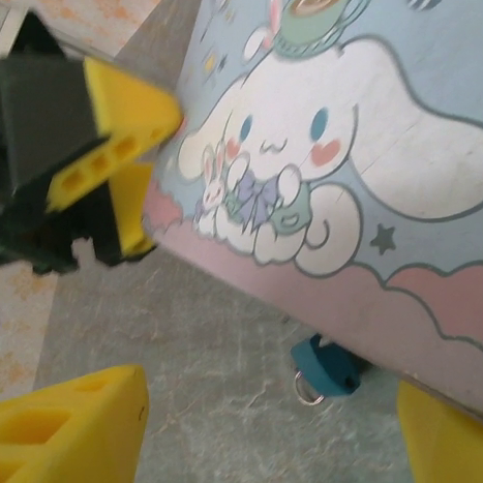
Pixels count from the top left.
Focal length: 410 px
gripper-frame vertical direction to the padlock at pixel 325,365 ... Down.
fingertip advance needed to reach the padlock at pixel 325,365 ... 44 millimetres.
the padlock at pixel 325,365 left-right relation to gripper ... Right.
